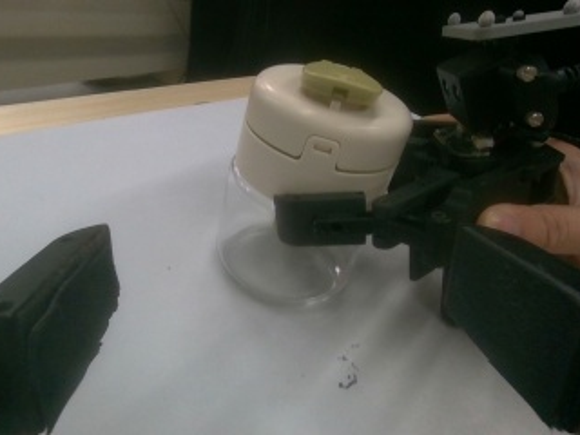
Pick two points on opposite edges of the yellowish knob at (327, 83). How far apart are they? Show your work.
Actual size ≈ 3.3 cm
Edge pixels: (300, 76), (378, 96)
Size in the image = sqrt((378 - 300)^2 + (96 - 76)^2) = 81 px
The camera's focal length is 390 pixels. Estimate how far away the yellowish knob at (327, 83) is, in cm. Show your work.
Depth = focal length * actual size / size in the image = 390 * 3.3 / 81 = 15.9 cm
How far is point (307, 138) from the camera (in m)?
0.165
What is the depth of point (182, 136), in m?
0.368
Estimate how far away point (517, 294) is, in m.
0.074
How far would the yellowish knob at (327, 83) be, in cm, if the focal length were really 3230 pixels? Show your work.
Depth = focal length * actual size / size in the image = 3230 * 3.3 / 81 = 131.6 cm
